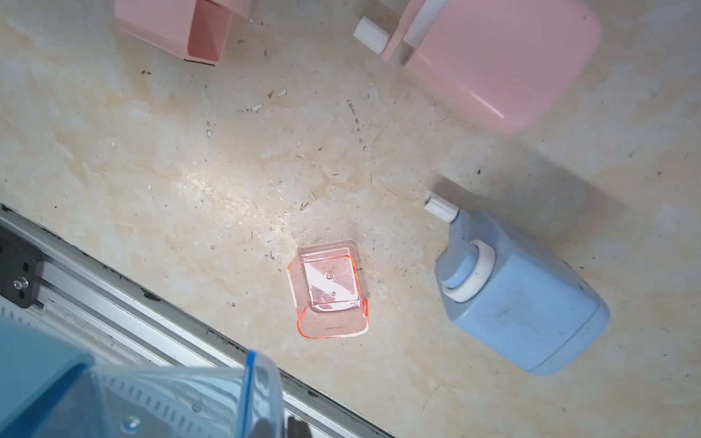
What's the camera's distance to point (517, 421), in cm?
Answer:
32.9 cm
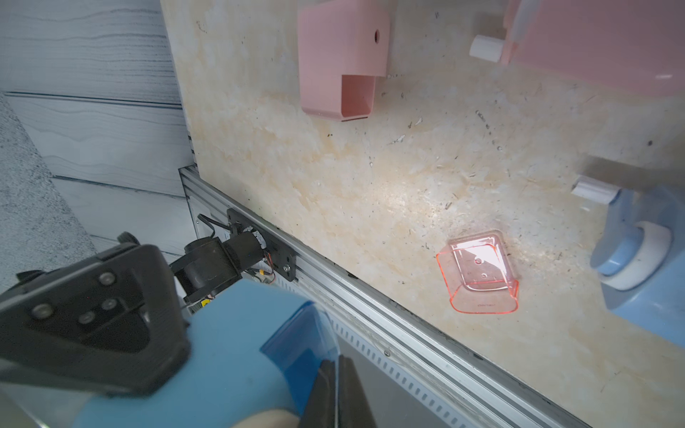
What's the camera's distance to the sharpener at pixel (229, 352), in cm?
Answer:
8.2 cm
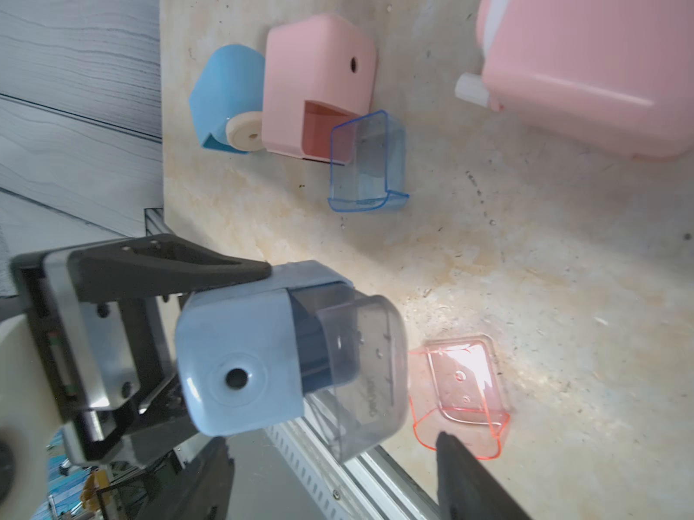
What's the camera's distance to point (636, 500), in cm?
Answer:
14.9 cm
